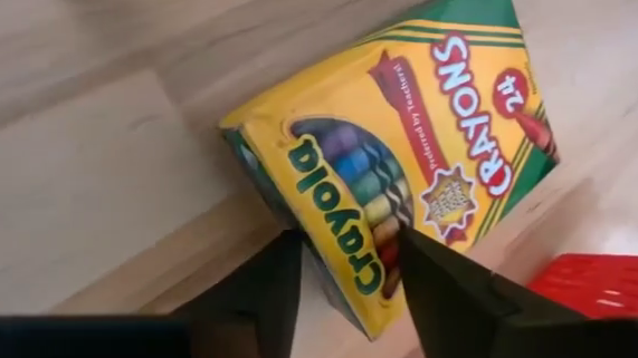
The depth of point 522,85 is 4.3 inches.
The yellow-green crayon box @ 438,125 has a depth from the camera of 3.8 inches.
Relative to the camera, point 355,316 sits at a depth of 3.7 inches.
